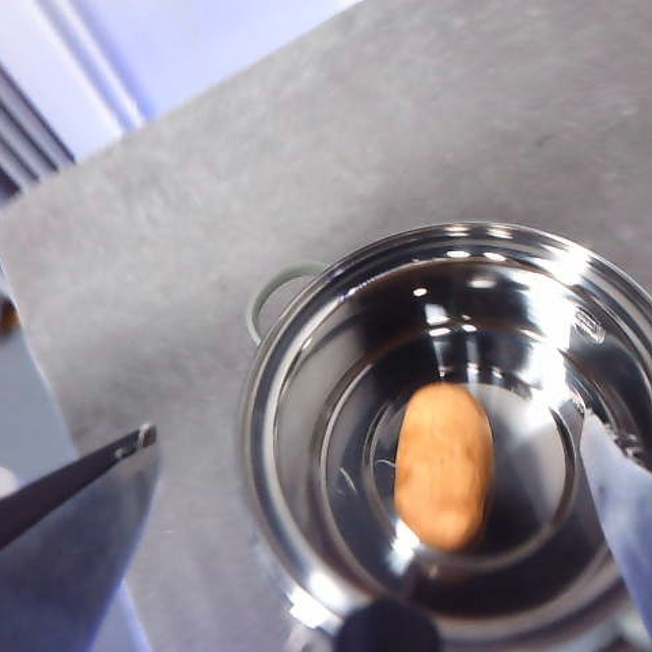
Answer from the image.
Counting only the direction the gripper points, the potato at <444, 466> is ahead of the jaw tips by 16.6 centimeters.
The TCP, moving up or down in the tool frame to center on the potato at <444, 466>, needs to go 12.0 centimeters down.
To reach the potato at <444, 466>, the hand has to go right.
